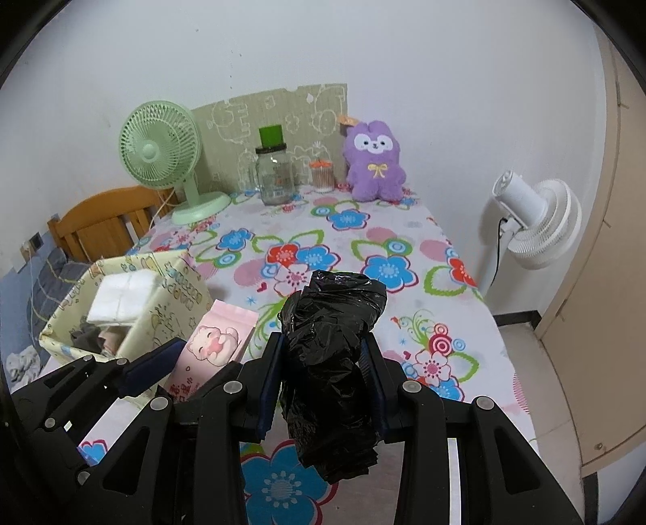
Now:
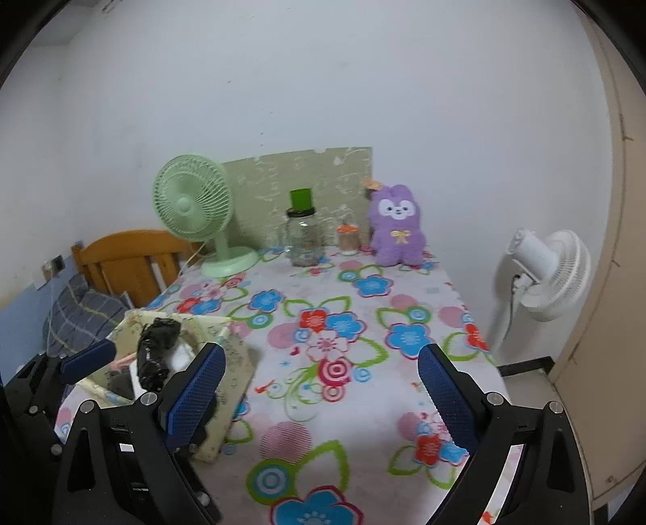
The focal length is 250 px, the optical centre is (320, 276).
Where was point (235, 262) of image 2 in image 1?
[205, 207]
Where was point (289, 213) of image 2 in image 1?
[258, 150]
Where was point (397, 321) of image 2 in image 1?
[375, 253]
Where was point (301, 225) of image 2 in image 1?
[271, 162]
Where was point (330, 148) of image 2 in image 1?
[302, 85]
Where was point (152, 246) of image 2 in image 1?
[124, 204]
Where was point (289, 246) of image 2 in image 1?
[260, 185]
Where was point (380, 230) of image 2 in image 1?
[356, 164]
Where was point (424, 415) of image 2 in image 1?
[407, 354]
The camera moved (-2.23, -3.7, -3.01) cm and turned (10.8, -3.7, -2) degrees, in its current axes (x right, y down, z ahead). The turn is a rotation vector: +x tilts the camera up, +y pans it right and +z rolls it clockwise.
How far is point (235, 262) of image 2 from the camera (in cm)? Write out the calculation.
In image 1: (205, 207)
Lens distortion: too large to triangulate
Estimated depth ~ 64.0 cm
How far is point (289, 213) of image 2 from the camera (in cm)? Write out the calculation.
In image 1: (258, 150)
Lens distortion: too large to triangulate
Estimated depth ~ 57.4 cm
